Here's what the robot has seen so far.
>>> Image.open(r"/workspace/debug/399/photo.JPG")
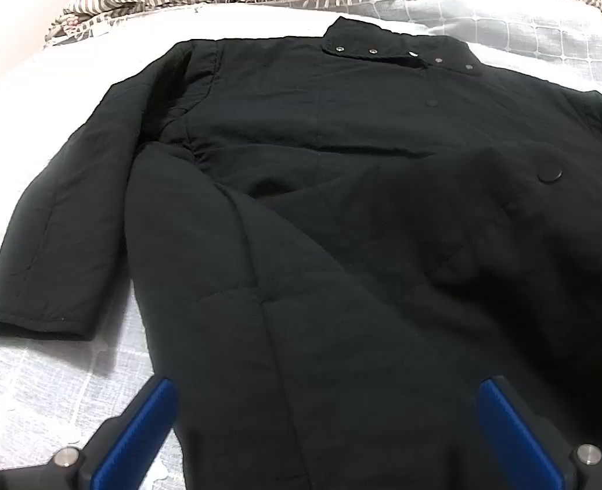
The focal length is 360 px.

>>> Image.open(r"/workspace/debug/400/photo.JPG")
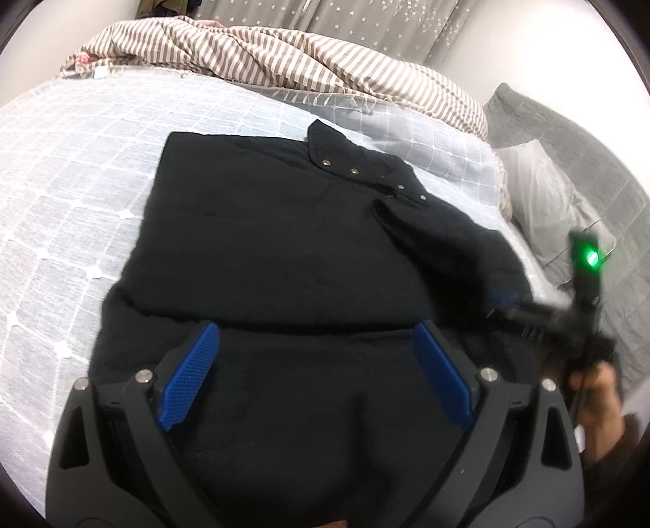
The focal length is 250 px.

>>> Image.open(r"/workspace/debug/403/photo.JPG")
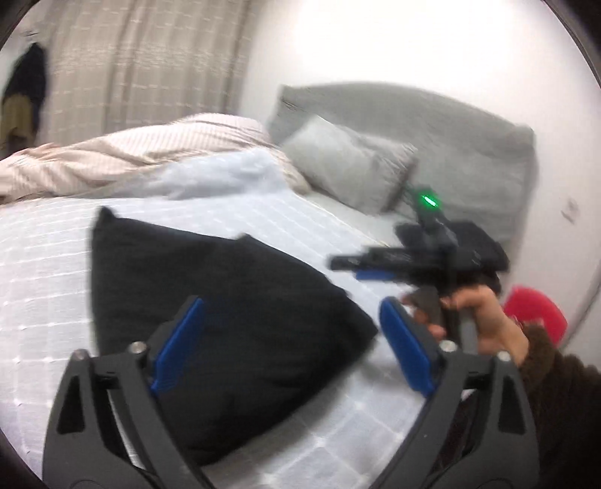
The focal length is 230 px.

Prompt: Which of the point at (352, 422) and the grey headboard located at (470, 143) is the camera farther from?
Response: the grey headboard located at (470, 143)

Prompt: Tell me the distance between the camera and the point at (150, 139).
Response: 26.9 inches

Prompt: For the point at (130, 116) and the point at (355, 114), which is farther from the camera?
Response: the point at (130, 116)

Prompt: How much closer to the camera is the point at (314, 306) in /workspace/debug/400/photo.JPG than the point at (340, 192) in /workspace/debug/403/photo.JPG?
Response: 32.8 inches

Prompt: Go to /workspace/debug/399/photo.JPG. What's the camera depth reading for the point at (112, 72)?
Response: 20.8 inches

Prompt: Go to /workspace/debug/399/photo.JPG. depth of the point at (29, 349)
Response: 7.5 inches

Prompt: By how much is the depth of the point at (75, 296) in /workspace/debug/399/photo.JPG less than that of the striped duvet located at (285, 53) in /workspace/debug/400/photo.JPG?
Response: 11.4 inches

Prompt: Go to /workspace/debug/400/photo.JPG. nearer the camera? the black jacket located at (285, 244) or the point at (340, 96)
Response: the black jacket located at (285, 244)

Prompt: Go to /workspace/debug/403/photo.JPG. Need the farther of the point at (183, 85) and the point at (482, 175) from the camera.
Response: the point at (183, 85)

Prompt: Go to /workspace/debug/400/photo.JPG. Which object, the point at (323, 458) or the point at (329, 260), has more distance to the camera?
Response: the point at (329, 260)

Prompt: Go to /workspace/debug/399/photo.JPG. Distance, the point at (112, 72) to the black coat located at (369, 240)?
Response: 23.3 inches

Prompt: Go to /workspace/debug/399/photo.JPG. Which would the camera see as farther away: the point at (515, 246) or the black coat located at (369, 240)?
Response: the black coat located at (369, 240)

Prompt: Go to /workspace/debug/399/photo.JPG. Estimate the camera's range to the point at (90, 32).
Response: 31.6 inches

